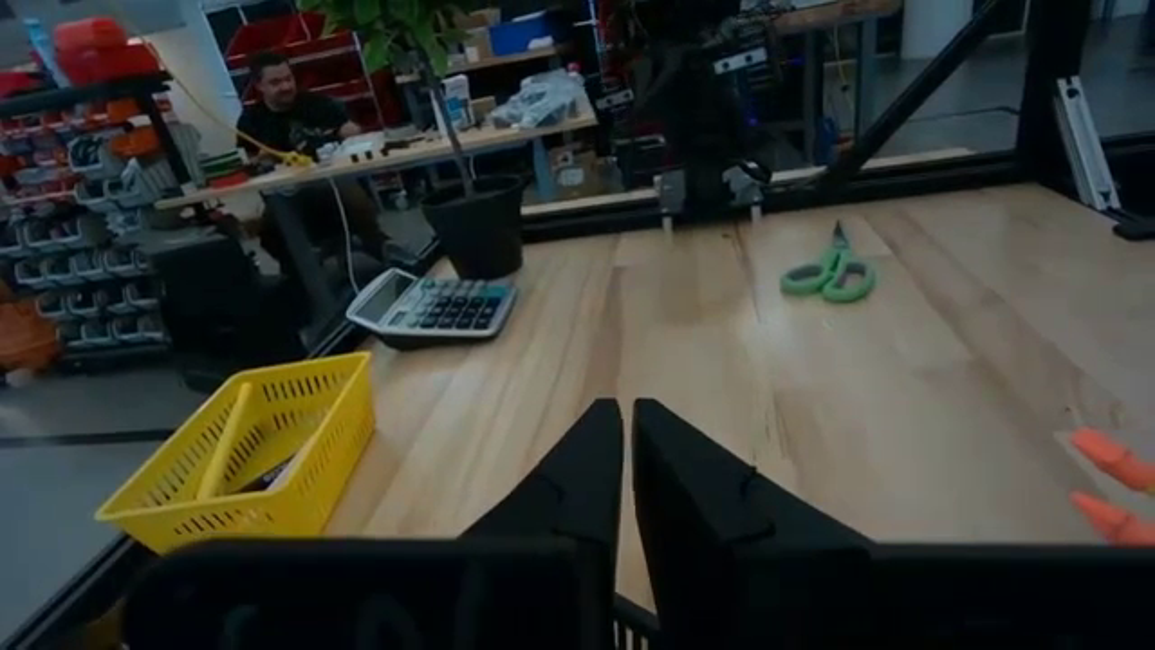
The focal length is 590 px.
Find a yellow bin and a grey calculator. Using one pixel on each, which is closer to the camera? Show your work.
Yellow bin: at (302, 417), depth ≈ 45.2 cm
Grey calculator: at (426, 313), depth ≈ 57.4 cm
Depths: 45.2 < 57.4
Closer to the camera: yellow bin
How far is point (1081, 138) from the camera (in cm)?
59.1
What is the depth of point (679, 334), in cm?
49.3
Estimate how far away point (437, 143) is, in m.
2.36
